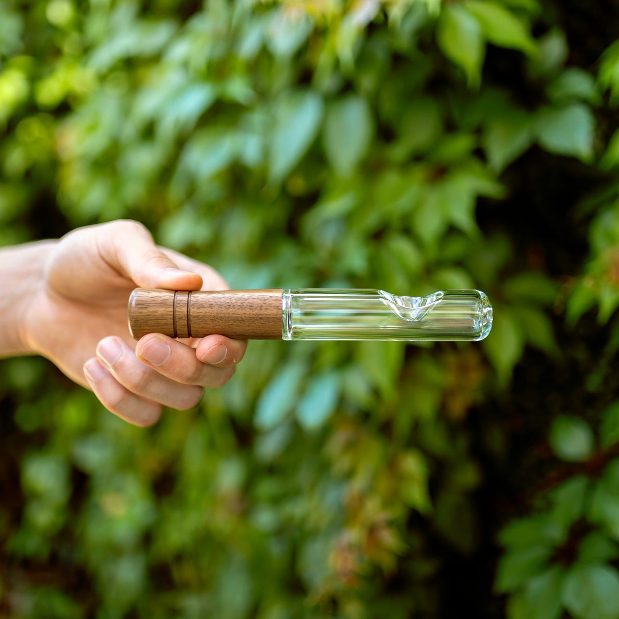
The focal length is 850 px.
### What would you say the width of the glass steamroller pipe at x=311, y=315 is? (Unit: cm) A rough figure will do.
2 centimetres

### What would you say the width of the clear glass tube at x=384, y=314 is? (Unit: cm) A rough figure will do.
2 centimetres

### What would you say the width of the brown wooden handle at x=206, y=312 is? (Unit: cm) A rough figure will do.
2 centimetres

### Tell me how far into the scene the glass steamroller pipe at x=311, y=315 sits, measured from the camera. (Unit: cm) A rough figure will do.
36 centimetres

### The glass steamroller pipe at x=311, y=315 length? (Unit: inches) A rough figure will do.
6 inches

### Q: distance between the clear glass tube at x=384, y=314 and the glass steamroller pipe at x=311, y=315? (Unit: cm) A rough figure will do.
3 centimetres

